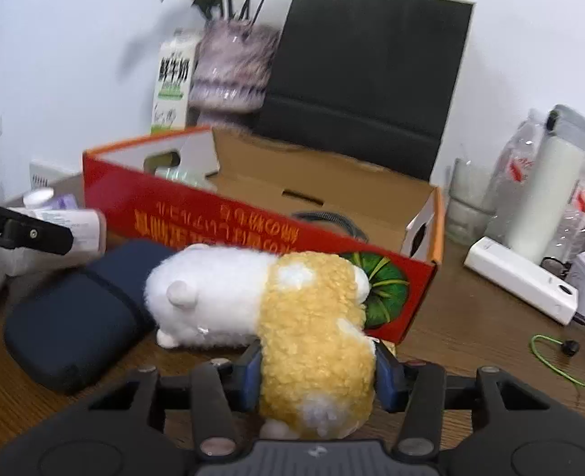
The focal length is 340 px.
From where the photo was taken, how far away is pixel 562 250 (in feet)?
1.42

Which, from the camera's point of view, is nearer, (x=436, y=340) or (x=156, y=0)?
(x=436, y=340)

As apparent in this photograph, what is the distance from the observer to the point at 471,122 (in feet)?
1.52

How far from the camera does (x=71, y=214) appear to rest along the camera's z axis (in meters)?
0.21

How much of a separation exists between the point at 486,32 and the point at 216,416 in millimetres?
592

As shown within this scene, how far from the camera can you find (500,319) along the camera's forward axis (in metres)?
0.27

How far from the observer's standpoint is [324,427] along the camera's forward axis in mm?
103

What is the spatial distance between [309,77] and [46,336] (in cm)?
42.9

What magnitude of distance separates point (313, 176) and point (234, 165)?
122 mm

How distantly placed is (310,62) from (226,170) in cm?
19.9

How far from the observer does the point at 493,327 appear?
261mm

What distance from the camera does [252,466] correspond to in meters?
0.05

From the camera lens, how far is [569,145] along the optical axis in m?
0.29

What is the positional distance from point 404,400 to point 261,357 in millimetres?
55

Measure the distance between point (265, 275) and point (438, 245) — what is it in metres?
0.13

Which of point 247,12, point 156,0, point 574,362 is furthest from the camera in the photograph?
point 156,0

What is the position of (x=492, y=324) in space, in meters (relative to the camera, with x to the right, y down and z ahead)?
(0.184, 0.077, 0.264)

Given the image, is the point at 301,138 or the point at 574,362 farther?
the point at 301,138

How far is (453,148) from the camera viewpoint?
1.612ft

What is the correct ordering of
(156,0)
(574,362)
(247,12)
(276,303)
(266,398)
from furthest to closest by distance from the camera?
(156,0)
(247,12)
(574,362)
(276,303)
(266,398)

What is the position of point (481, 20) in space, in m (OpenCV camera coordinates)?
(0.288, -0.359, 0.393)

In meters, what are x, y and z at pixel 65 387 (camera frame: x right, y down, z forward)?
(-0.121, 0.074, 0.134)

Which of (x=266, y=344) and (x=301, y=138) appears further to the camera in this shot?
(x=301, y=138)
